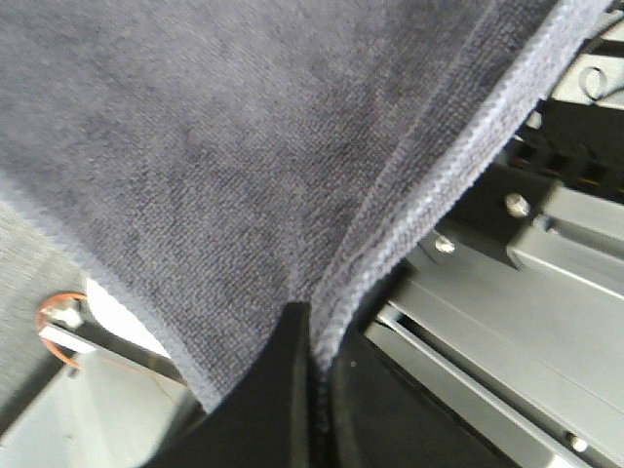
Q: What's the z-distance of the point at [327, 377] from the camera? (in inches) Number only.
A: 3.5
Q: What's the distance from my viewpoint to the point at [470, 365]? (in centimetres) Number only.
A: 33.8
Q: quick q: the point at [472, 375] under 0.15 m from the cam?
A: no
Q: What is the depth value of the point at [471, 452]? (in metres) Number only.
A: 0.062
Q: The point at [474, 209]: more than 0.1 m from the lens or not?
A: yes
